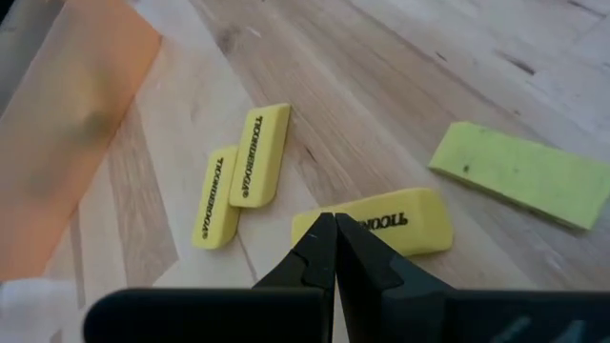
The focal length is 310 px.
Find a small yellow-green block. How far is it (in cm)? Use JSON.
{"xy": [551, 180], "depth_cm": 9.4}
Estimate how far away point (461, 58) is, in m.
0.13
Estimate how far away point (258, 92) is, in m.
0.19
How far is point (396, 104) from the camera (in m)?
0.14
